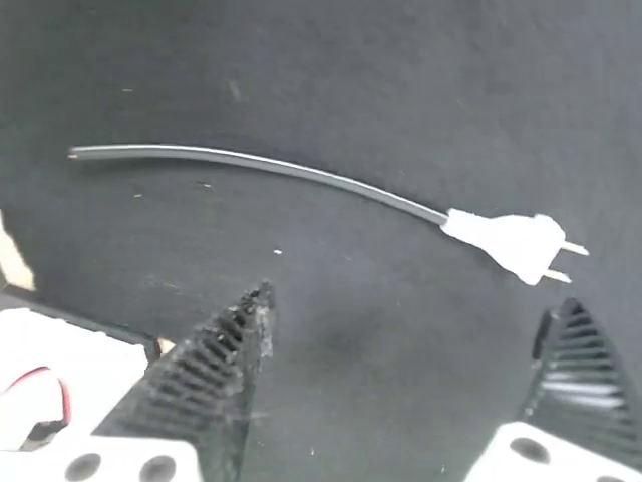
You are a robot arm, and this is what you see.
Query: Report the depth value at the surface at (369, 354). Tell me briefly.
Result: Maybe 20 centimeters.
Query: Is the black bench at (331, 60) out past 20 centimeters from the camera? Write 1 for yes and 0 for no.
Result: 0
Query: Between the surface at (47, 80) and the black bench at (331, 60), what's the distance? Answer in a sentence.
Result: It comes to 9 centimeters.
